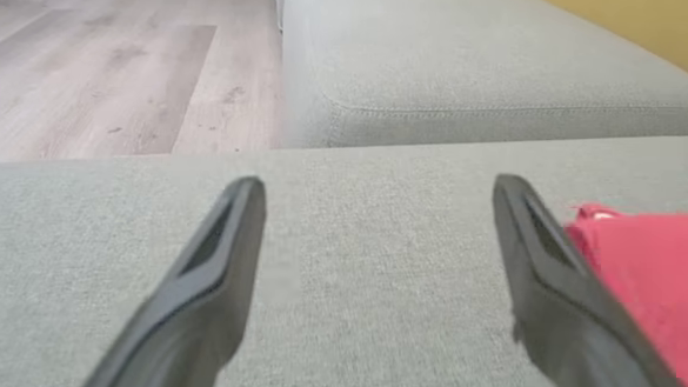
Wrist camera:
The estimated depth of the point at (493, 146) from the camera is 44.9 centimeters.
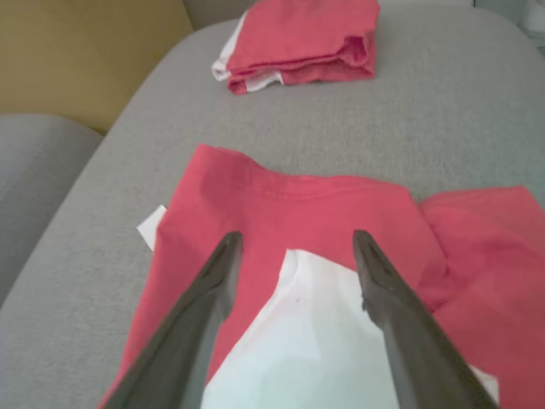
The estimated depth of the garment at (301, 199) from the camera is 18.7 centimeters.
